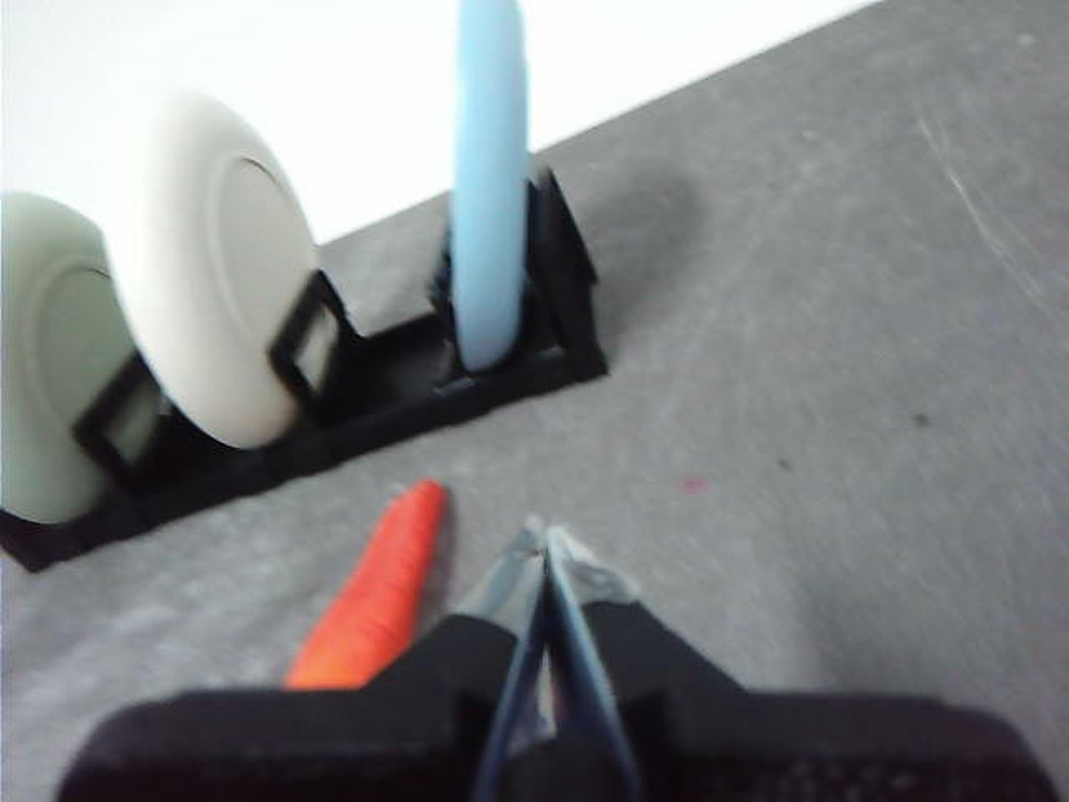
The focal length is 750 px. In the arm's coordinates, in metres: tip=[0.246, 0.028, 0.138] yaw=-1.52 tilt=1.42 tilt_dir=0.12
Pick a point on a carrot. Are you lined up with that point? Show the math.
Carrot: at (364, 627)
Spot straight below the gripper: below the picture
Error right in the picture: about -0.109 m
Error up in the picture: about 0.097 m
Picture right, in the arm's axes = (cos(yaw), sin(yaw)) = (cos(-1.52), sin(-1.52)) = (0.051, -0.999)
Picture up, in the arm's axes = (-sin(yaw), cos(yaw)) = (0.999, 0.051)
Move = error right * picture right + error up * picture up = -0.109 * (0.051, -0.999) + 0.097 * (0.999, 0.051) = (0.091, 0.114) m
Goal = tip + move = (0.246, 0.028) + (0.091, 0.114) = (0.337, 0.142) m
Distance to move = sqrt(0.091^2 + 0.114^2) = 0.146 m
Lined up (within 0.02 m)? 0.146 >= 0.02, so no
